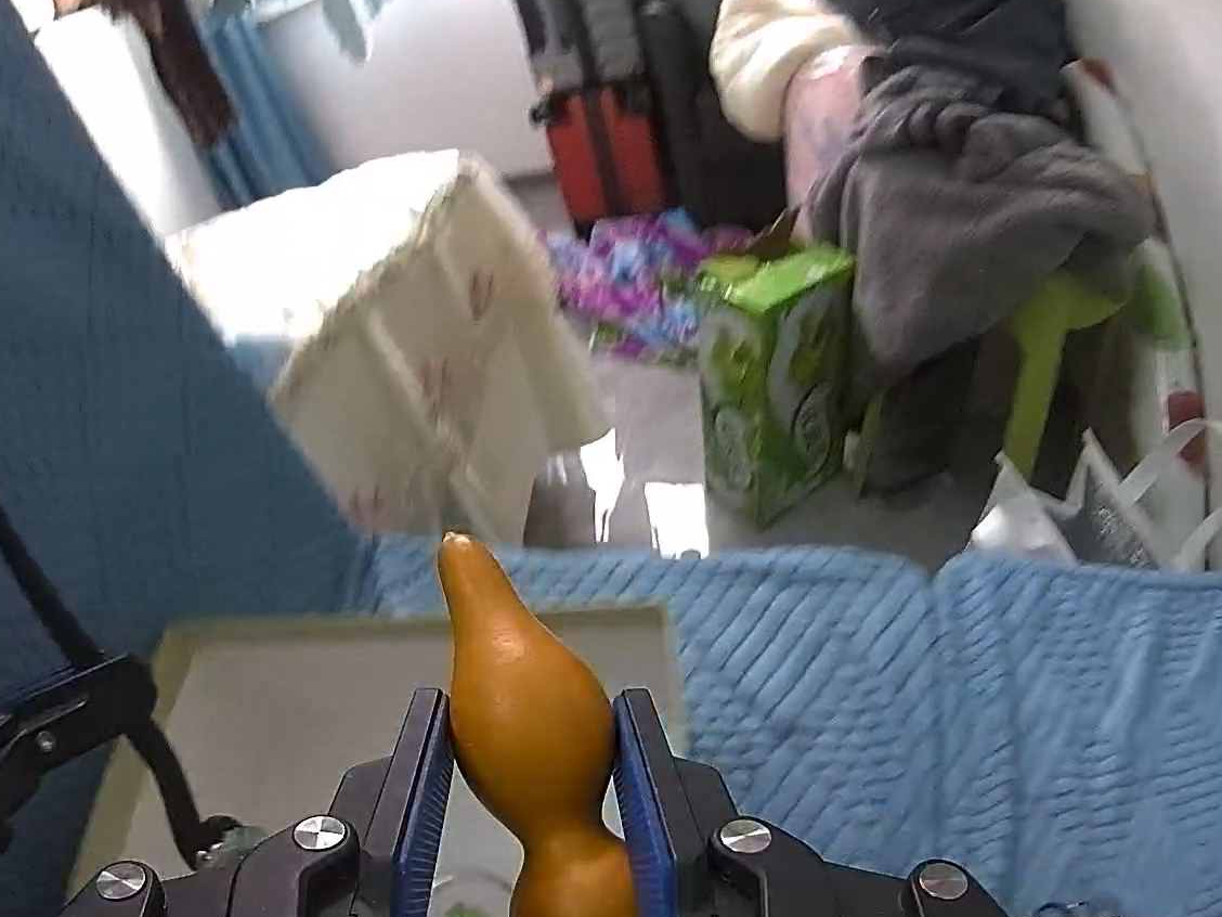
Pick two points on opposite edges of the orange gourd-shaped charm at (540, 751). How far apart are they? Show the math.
Actual span ≈ 2.7 cm
Edge pixels: (457, 763), (618, 741)
Span in the image = √((618 − 457)² + (763 − 741)²) = 162 px
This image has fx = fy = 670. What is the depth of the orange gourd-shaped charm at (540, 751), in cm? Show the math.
Distance = focal length × actual span ÷ span in the image = 670 × 2.7 ÷ 162 = 11.2 cm
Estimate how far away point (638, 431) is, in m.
1.099
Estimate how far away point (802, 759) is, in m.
0.280
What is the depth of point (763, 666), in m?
0.318
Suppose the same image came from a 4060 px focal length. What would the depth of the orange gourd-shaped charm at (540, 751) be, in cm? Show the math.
Distance = focal length × actual span ÷ span in the image = 4060 × 2.7 ÷ 162 = 67.7 cm
